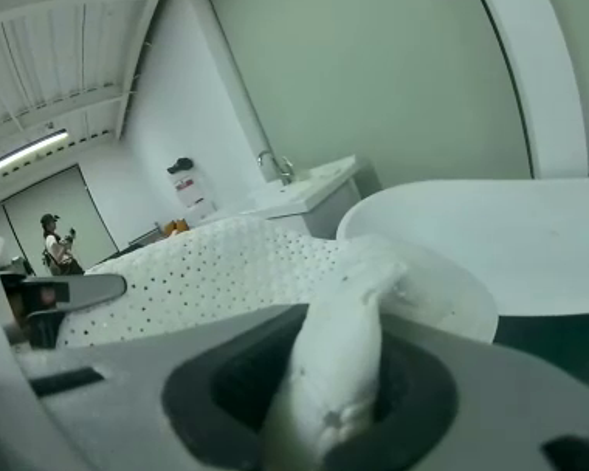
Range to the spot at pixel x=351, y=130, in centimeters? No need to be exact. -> About 120 centimeters.
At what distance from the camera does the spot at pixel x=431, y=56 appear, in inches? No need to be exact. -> Maybe 29 inches.
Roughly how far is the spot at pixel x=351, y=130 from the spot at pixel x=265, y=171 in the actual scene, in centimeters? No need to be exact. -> It's about 71 centimeters.
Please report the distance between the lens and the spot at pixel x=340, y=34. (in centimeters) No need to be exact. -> 91 centimeters.
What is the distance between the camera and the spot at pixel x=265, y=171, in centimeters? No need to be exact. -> The depth is 166 centimeters.
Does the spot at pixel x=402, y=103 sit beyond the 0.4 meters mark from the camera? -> Yes.
